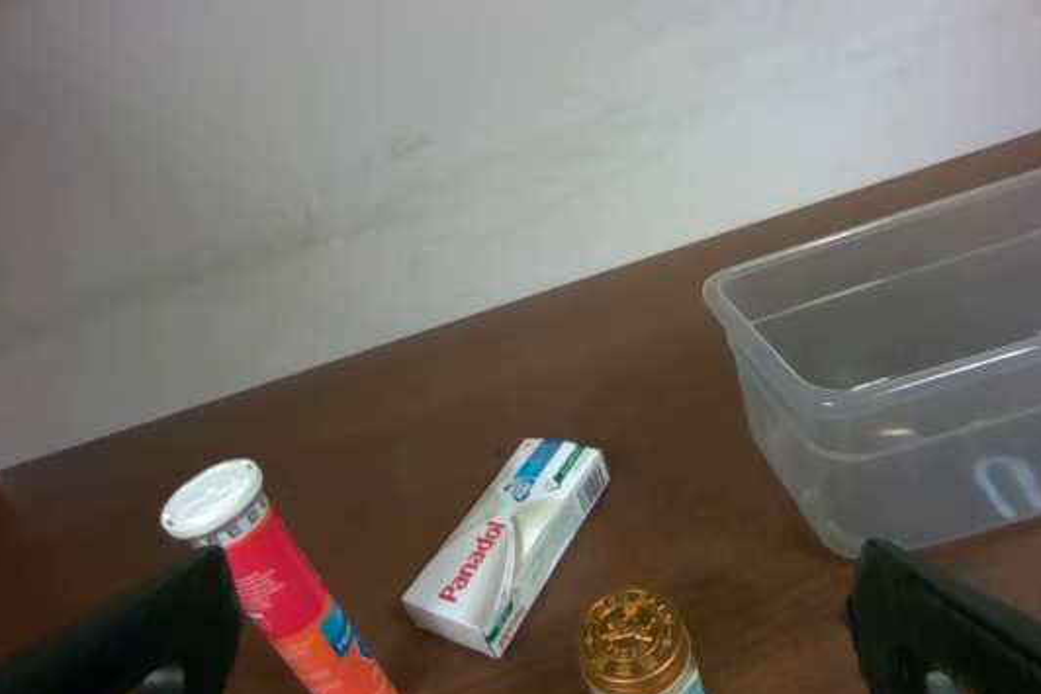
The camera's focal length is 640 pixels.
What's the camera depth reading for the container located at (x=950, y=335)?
Approximately 356 mm
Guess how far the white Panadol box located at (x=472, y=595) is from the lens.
Approximately 287 mm
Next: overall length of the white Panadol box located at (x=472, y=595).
Approximately 117 mm
